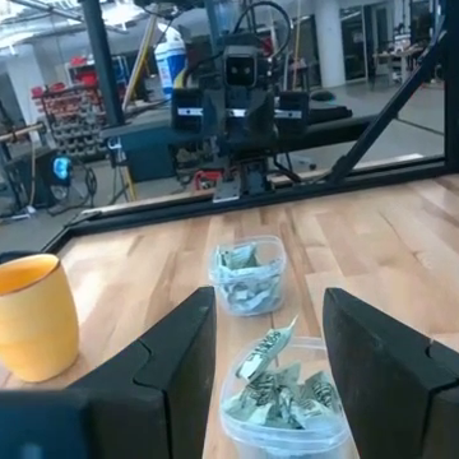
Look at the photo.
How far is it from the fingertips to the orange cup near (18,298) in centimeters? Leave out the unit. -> 27.1
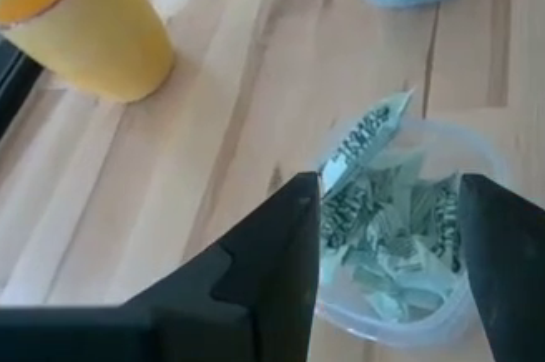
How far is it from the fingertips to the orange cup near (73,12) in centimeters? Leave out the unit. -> 28.5
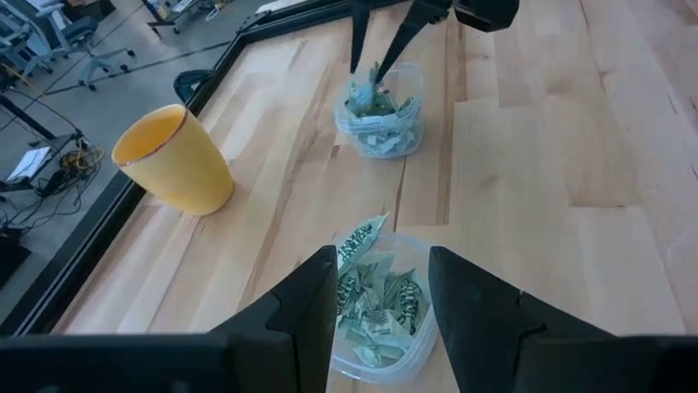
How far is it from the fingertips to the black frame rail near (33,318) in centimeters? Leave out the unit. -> 44.2
